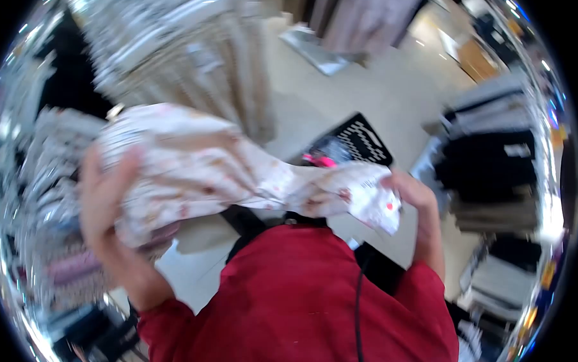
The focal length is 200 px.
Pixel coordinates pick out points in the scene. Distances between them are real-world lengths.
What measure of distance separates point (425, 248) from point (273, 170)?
0.432 meters

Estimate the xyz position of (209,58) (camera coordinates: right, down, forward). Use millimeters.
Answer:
(-152, -241, 307)

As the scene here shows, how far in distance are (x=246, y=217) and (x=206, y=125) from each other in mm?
1224

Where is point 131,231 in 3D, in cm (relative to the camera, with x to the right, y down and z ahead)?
(-17.0, 5.5, 15.6)

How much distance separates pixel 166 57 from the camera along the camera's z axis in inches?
9.40

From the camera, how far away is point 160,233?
0.907 m

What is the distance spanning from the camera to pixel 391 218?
0.288m

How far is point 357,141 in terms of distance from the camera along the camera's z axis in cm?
124.8

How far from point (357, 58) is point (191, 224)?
77.58 inches

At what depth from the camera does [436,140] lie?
157.1 cm

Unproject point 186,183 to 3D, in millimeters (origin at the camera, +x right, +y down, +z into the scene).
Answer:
(-151, 3, 263)

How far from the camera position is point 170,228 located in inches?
40.63

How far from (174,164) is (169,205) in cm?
8.0

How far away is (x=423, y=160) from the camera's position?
156.1 cm

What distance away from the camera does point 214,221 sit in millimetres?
1311

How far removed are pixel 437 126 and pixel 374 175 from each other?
1.988 m

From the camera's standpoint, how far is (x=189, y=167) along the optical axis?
250mm

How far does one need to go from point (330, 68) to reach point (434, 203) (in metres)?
1.532
